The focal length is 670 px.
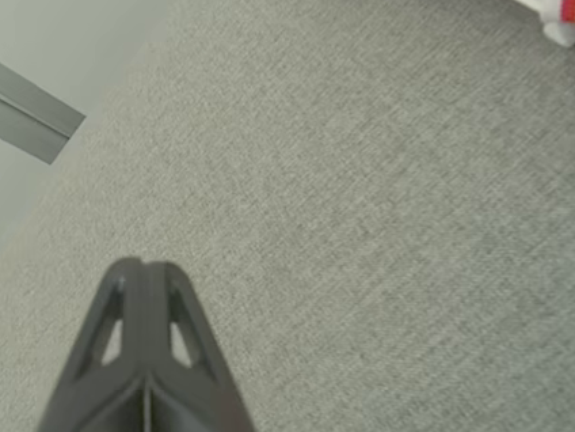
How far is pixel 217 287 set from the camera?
0.231 m

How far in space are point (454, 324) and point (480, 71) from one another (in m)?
0.072

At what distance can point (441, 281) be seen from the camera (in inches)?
7.02

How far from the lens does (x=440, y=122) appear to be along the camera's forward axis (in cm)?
20.0

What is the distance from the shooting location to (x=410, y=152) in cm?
20.2

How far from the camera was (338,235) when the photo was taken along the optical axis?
0.205 metres

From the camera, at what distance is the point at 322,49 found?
25.1 cm

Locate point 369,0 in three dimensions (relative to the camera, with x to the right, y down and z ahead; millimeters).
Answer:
(28, -74, 245)

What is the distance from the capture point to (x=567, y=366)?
153mm

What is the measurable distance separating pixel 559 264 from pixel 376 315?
0.147 feet

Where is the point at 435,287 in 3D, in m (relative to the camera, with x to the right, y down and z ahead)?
(0.036, 0.018, 0.179)

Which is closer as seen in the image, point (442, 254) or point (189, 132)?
point (442, 254)

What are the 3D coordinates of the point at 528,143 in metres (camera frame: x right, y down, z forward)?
(0.057, -0.017, 0.180)

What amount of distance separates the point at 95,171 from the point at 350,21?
162 mm

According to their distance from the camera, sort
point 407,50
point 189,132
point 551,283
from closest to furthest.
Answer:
point 551,283 < point 407,50 < point 189,132

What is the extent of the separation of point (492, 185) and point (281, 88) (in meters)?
0.100

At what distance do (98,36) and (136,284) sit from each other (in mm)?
608

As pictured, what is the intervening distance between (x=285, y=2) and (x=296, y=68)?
0.044m

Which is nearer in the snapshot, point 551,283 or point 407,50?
point 551,283

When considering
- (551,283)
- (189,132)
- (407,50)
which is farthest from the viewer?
(189,132)

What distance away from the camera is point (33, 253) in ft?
1.174

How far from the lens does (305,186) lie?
0.224m
